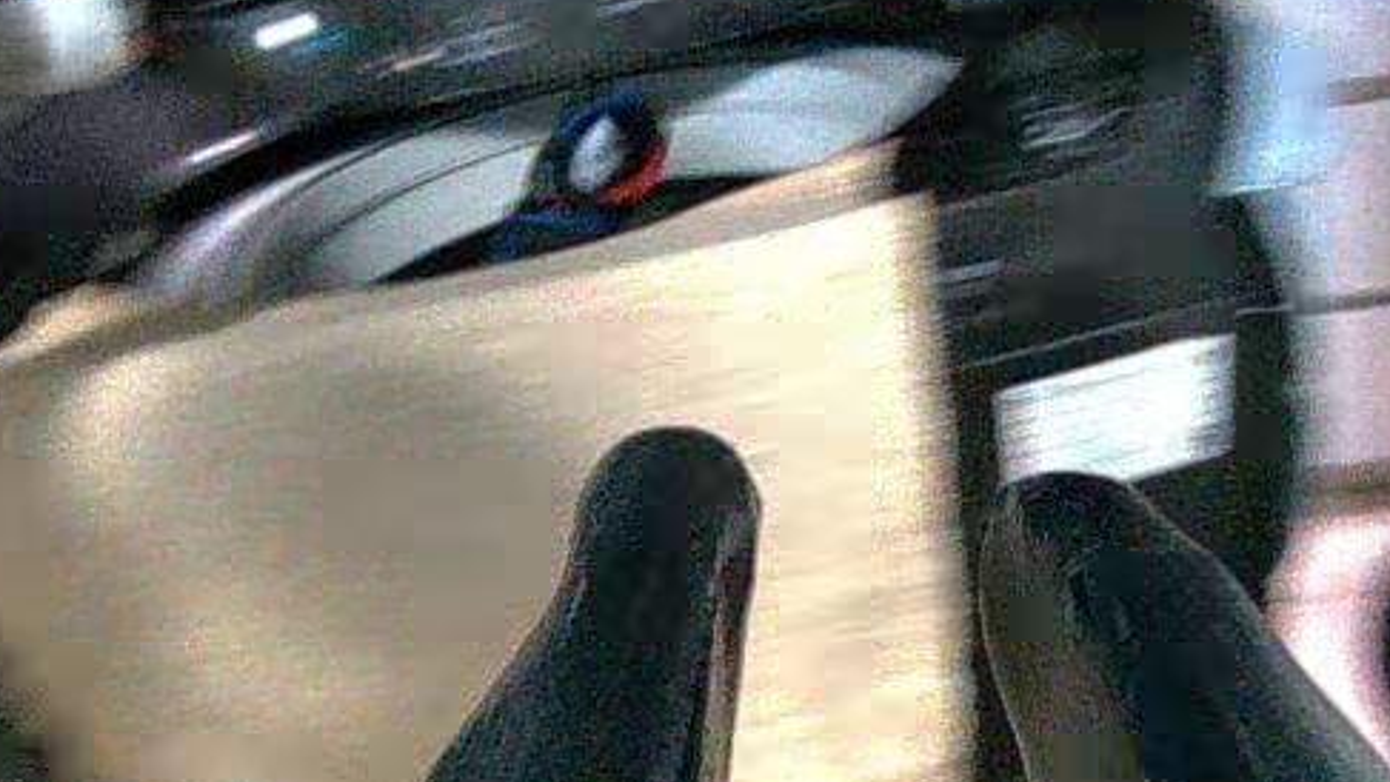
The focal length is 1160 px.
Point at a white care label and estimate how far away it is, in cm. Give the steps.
Location: (1137, 415)
Edges: (1001, 449), (1231, 392)
Apparent span = √((1231 − 1001)² + (449 − 392)²) = 237 px
Actual span ≈ 7.0 cm
Distance = focal length × actual span / apparent span = 1160 × 7.0 / 237 = 34.3 cm
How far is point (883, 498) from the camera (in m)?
0.335
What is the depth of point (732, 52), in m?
0.662
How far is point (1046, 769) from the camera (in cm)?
8.2
